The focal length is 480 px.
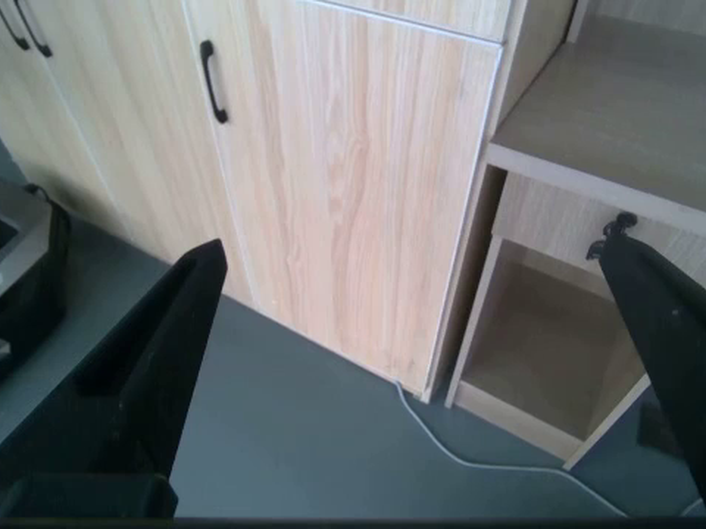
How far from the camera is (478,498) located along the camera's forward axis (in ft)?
3.211

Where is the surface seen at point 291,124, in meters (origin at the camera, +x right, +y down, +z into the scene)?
(-0.091, -0.207, 0.724)

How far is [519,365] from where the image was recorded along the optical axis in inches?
40.53

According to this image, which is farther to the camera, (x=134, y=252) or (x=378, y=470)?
(x=134, y=252)

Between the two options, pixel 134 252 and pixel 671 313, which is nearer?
pixel 671 313

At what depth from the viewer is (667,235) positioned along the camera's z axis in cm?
54.3

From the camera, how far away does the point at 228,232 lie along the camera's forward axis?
1023mm

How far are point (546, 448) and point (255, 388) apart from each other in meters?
0.664

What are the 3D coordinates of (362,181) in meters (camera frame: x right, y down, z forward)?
(0.014, -0.122, 0.724)

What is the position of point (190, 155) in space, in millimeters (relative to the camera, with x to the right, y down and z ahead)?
(-304, -203, 915)

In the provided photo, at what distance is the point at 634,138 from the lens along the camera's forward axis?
0.582 metres

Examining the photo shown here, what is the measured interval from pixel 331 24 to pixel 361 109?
109mm

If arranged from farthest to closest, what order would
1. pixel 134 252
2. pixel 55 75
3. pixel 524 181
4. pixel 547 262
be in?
pixel 134 252
pixel 547 262
pixel 55 75
pixel 524 181

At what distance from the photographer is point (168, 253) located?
4.142 feet

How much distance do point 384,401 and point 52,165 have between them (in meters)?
1.069

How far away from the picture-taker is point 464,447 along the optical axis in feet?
3.422

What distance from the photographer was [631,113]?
618mm

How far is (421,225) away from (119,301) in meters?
0.943

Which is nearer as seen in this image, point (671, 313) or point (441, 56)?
point (671, 313)

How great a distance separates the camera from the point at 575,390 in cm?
98.9

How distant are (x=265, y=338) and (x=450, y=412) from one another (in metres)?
0.486

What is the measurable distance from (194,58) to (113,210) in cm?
68.8

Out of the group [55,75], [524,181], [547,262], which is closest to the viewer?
[524,181]
